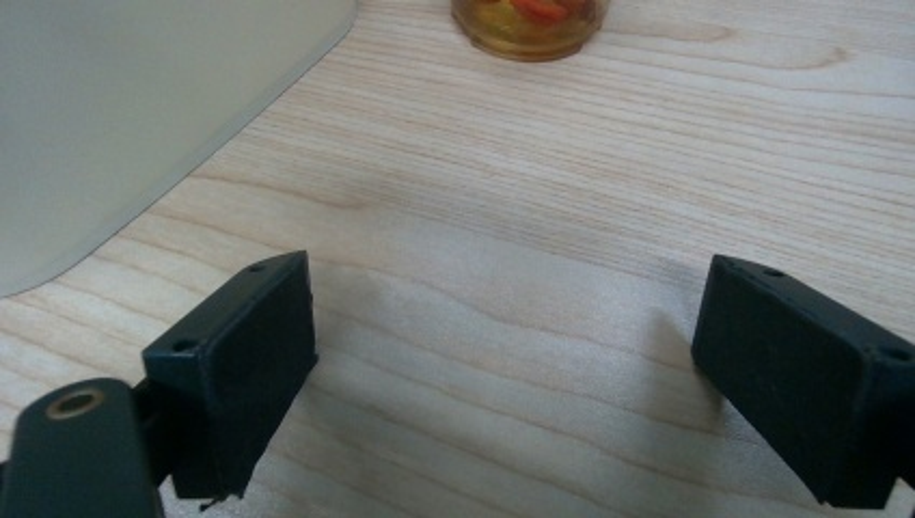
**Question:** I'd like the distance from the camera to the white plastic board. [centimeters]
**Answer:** 10.5cm.

